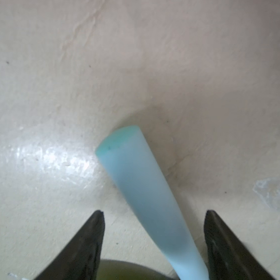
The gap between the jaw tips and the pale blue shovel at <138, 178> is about 30 millimeters.
